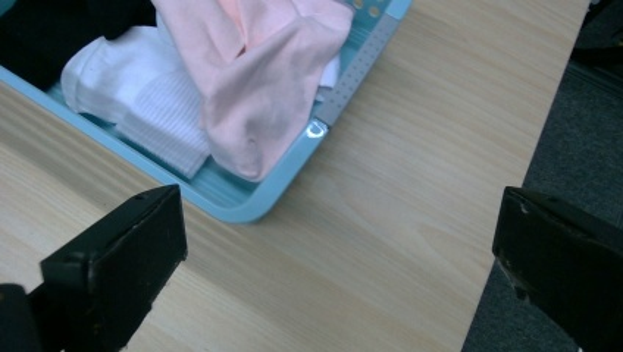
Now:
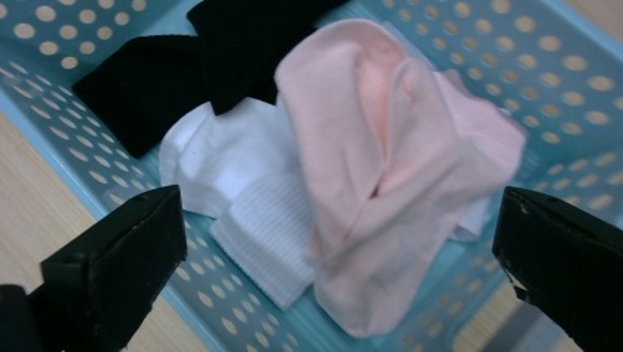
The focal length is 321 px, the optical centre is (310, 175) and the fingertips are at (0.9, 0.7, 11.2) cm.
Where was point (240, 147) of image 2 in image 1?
[135, 66]
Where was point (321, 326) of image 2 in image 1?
[223, 187]
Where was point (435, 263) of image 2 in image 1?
[310, 120]
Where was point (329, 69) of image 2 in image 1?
out of view
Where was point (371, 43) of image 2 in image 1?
out of view
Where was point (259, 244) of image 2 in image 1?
[159, 129]
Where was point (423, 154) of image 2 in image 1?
[275, 30]
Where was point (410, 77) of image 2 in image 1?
out of view
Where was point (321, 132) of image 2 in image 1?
[184, 12]
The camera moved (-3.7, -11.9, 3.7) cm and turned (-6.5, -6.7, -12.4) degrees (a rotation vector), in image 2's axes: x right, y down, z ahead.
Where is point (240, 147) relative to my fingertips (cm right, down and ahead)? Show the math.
In image 1: (135, 66)
Lens distortion: small
Without the rotation = (135, 66) rotated by (6.5, 6.7, 12.4) degrees = (204, -1)
Shift in y = -1 − 147 = -148 px
Pixels from centre = -1 − 175 = -176 px
Depth = (focal length × move down − pixels from centre × move ahead) ÷ shift = (321 × (-11.9) − (-176) × 3.7) ÷ (-148) = (-3819.9 − (-651.2)) ÷ (-148) = -3168.7 ÷ (-148) = 21.4 cm
Right of the camera = (x − centre x) × depth ÷ focal length = (240 − 310) × 21.4 ÷ 321 = -4.7 cm
Down from the camera = (y − centre y) × depth ÷ focal length = (147 − 175) × 21.4 ÷ 321 = -1.9 cm
From the fingertips = (right, down, depth) − fingertips = (-4.7, -1.9, 21.4) − (0.9, 0.7, 11.2) = (-5.6, -2.6, 10.2) cm
Would the fingertips close on that exact spot? no
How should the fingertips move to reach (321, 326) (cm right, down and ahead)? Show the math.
In image 1: (223, 187)
Lens distortion: small
Without the rotation = (223, 187) rotated by (6.5, 6.7, 12.4) degrees = (265, 136)
Shift in y = 136 − 326 = -190 px
Pixels from centre = 136 − 175 = -39 px
Depth = (focal length × move down − pixels from centre × move ahead) ÷ shift = (321 × (-11.9) − (-39) × 3.7) ÷ (-190) = (-3819.9 − (-144.3)) ÷ (-190) = -3675.6 ÷ (-190) = 19.3 cm
Right of the camera = (x − centre x) × depth ÷ focal length = (321 − 310) × 19.3 ÷ 321 = 0.7 cm
Down from the camera = (y − centre y) × depth ÷ focal length = (326 − 175) × 19.3 ÷ 321 = 9.1 cm
From the fingertips = (right, down, depth) − fingertips = (0.7, 9.1, 19.3) − (0.9, 0.7, 11.2) = (-0.2, 8.4, 8.1) cm
Would the fingertips close on that exact spot? no
